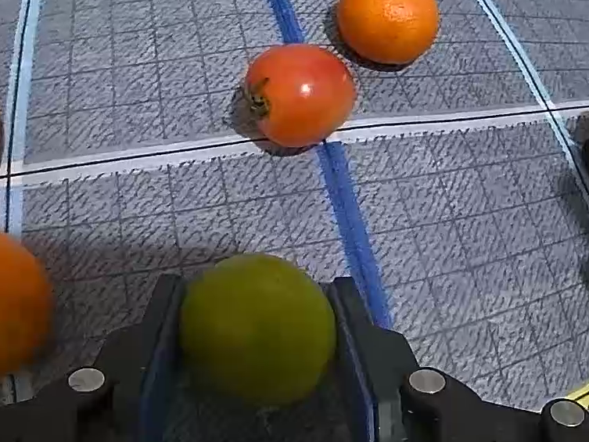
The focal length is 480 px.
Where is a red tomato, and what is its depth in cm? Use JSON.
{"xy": [301, 94], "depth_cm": 13.4}
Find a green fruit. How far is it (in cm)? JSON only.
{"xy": [258, 328], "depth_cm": 9.6}
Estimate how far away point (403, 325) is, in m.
0.128
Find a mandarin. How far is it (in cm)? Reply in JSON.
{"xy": [387, 16], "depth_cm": 15.5}
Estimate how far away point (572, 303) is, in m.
0.134
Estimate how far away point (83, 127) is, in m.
0.152
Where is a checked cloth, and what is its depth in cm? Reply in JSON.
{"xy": [448, 245], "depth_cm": 14.2}
